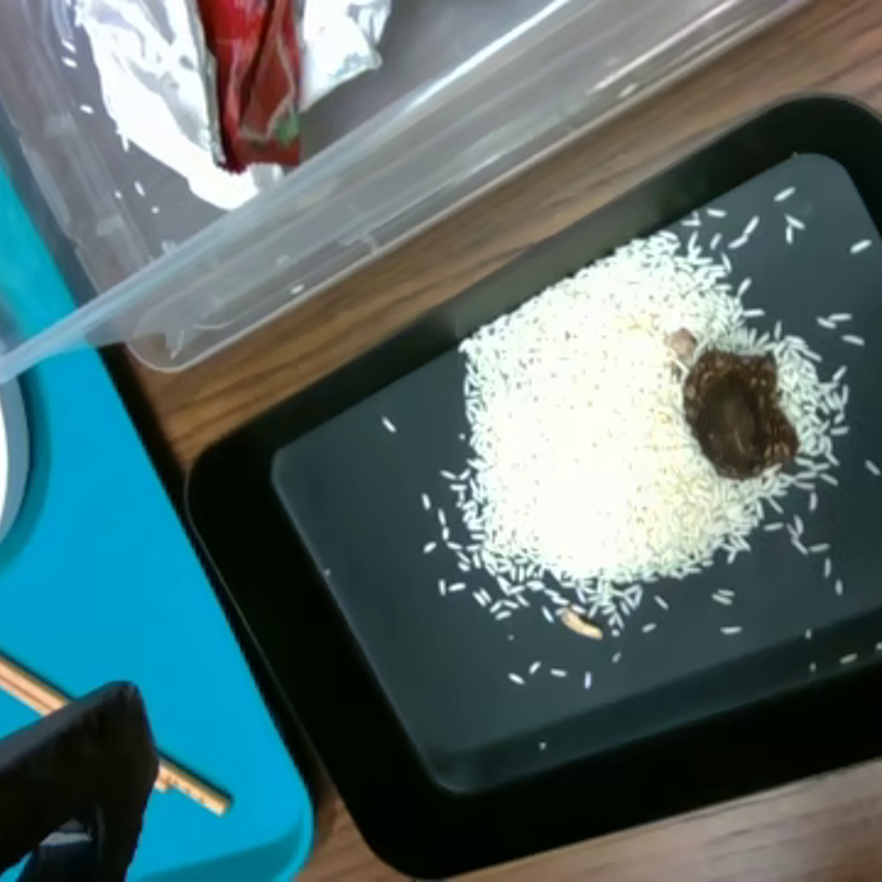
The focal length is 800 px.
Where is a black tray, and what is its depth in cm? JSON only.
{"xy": [488, 770], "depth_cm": 33.2}
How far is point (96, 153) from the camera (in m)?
0.320
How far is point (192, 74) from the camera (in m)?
0.277
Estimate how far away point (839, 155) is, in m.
0.244
